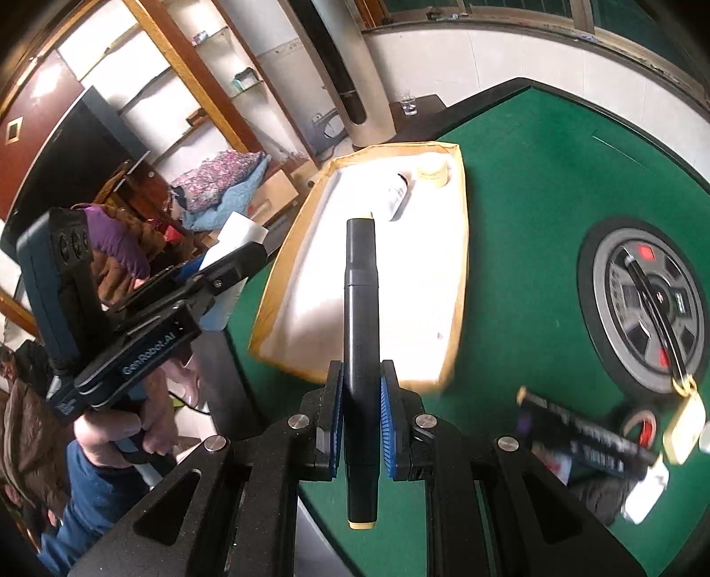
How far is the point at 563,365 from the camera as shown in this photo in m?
0.163

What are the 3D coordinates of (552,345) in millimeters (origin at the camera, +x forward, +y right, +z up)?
(174, 153, -34)

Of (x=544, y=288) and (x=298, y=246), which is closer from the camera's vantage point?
(x=544, y=288)

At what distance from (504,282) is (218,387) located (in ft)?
1.007

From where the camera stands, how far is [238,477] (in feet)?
0.198

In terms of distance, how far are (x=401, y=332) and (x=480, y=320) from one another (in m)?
0.066

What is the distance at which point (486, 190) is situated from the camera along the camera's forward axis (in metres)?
0.267

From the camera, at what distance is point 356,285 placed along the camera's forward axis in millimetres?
112

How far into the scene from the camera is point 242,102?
4.083 ft

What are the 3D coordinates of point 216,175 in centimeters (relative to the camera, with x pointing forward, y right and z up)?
(121.5, -75.6, 67.9)

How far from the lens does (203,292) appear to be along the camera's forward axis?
5.36 inches

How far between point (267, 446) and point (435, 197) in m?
0.279

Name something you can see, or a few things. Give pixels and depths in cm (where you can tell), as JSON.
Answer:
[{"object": "red-edged tape roll", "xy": [640, 426]}, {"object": "small white bottle", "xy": [396, 195], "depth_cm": 26.3}, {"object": "round grey dial", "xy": [643, 306]}, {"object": "dark flat box", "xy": [585, 433]}, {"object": "black marker", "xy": [360, 337], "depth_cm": 10.6}]

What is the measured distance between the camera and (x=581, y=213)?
0.209m

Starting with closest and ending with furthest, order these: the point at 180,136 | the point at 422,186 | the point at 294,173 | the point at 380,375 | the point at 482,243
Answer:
the point at 380,375
the point at 482,243
the point at 422,186
the point at 180,136
the point at 294,173

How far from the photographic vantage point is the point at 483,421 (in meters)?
0.170

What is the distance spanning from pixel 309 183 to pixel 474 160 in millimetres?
1626

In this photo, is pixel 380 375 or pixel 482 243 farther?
pixel 482 243
